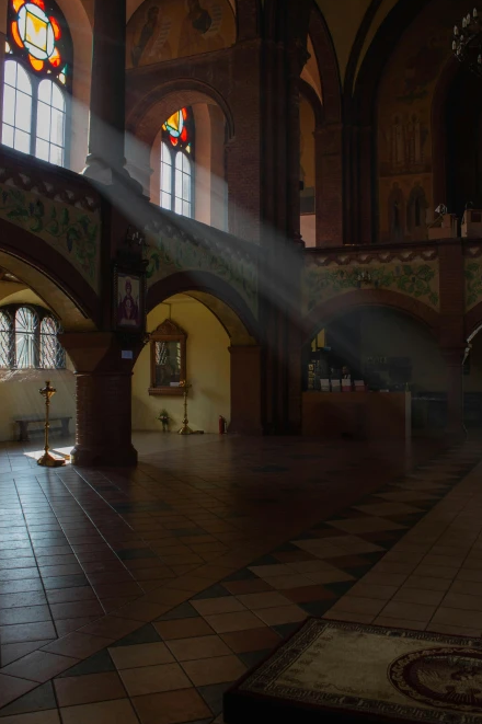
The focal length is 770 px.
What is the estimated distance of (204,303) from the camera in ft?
49.6

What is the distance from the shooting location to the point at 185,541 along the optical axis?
621 centimetres

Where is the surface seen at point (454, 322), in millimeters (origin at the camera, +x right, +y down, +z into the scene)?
(4394, -814, 15875)

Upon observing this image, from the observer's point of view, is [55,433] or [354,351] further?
[354,351]

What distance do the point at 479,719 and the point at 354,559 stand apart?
2.75 metres

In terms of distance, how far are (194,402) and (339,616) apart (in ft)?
42.6

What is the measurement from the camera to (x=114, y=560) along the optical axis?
5.62 meters

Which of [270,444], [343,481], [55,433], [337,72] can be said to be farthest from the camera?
[337,72]

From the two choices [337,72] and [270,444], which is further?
[337,72]

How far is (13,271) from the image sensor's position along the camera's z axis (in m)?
10.1

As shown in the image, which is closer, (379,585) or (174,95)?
(379,585)

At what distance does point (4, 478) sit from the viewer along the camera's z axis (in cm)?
996

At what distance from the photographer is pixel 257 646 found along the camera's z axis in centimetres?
387

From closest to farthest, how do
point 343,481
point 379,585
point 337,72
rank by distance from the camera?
1. point 379,585
2. point 343,481
3. point 337,72

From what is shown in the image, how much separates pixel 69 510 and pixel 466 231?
37.8ft

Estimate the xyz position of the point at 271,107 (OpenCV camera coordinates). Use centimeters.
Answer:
(62, -527, 1591)

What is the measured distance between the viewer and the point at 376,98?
21161mm

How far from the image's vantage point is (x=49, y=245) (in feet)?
32.9

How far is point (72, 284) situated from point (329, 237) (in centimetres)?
1171

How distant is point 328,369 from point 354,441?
5.50m

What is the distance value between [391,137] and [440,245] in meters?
6.82

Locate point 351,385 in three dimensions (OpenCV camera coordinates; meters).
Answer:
(2.28, 0.47, 16.01)

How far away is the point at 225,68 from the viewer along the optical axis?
53.5 ft
